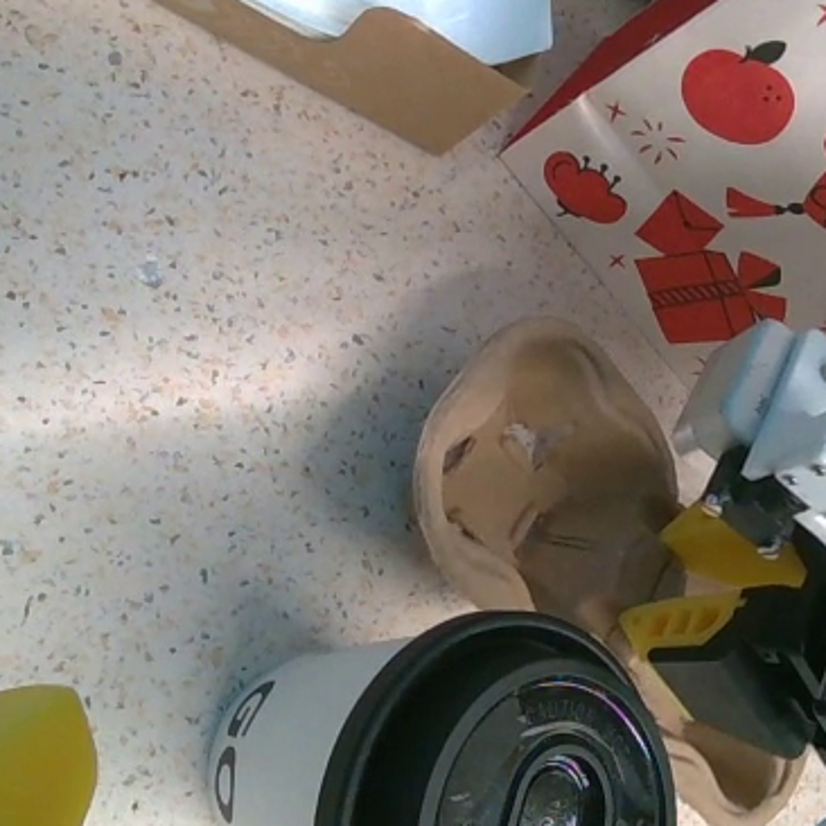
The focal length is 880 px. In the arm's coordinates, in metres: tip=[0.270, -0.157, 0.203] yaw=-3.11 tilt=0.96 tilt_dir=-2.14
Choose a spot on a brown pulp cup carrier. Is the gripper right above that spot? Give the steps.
Brown pulp cup carrier: at (545, 481)
Spot straight below the gripper: (82, 681)
Error right in the picture ≈ 0.162 m
Error up in the picture ≈ 0.075 m
Picture right, in the arm's axes = (cos(yaw), sin(yaw)) = (cos(-3.11), sin(-3.11)) = (-1.000, -0.032)
Picture up, in the arm's axes = (-sin(yaw), cos(yaw)) = (0.032, -1.000)
Move = error right × picture right + error up × picture up = 0.162 × (-1.000, -0.032) + 0.075 × (0.032, -1.000) = (-0.160, -0.080) m
Goal = tip + move = (0.270, -0.157) + (-0.160, -0.080) = (0.110, -0.237) m
Distance to move = √((-0.160)² + (-0.080)²) = 0.179 m
Lined up (within 0.02 m)? 0.179 ≥ 0.02, so no
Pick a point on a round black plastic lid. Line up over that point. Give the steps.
Round black plastic lid: at (499, 791)
Spot straight below the gripper: (82, 681)
Error right in the picture ≈ 0.052 m
Error up in the picture ≈ -0.018 m
Picture right, in the arm's axes = (cos(yaw), sin(yaw)) = (cos(-3.11), sin(-3.11)) = (-1.000, -0.032)
Picture up, in the arm's axes = (-sin(yaw), cos(yaw)) = (0.032, -1.000)
Move = error right × picture right + error up × picture up = 0.052 × (-1.000, -0.032) + (-0.018) × (0.032, -1.000) = (-0.053, 0.016) m
Goal = tip + move = (0.270, -0.157) + (-0.053, 0.016) = (0.217, -0.141) m
Distance to move = √((-0.053)² + 0.016²) = 0.055 m
Already lined up (within 0.02 m)? 0.055 ≥ 0.02, so no
